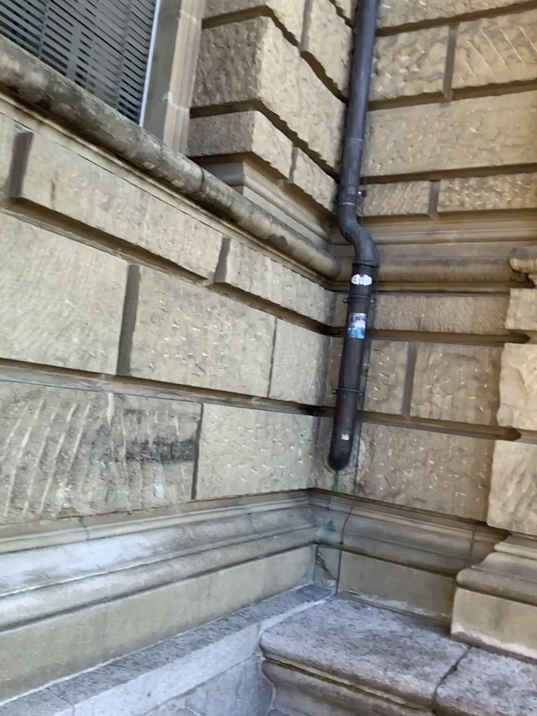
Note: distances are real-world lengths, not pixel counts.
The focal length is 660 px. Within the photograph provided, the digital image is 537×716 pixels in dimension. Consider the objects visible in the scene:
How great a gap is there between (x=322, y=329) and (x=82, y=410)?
6.54ft

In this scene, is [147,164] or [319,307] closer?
[147,164]

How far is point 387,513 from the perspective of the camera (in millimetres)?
3909

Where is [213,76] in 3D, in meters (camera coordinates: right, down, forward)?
(-0.30, -1.52, 3.55)

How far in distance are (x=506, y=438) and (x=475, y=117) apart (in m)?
1.95

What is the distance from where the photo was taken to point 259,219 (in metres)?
3.34

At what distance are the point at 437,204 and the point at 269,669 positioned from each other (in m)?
2.77

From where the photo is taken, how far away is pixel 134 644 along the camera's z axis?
98.3 inches

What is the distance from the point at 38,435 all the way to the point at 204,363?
0.95m

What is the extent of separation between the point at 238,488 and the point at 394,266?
1.71 metres

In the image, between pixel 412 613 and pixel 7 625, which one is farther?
pixel 412 613

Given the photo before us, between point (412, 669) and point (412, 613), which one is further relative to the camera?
point (412, 613)

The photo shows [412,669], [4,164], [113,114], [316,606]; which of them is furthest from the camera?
[316,606]

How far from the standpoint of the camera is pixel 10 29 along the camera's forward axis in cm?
279

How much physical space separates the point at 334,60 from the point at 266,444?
2389 millimetres

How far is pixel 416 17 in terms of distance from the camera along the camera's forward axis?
4274mm

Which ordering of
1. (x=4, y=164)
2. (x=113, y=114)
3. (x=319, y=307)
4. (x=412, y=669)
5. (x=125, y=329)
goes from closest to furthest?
(x=4, y=164)
(x=113, y=114)
(x=125, y=329)
(x=412, y=669)
(x=319, y=307)

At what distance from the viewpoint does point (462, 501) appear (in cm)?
365

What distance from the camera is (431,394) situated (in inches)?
151

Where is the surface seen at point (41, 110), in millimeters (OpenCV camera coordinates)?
(-743, -809, 2145)

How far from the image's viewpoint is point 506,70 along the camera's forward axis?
393 centimetres

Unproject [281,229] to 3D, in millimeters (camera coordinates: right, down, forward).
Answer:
(73, -704, 3609)

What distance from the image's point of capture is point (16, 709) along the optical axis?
6.38 ft
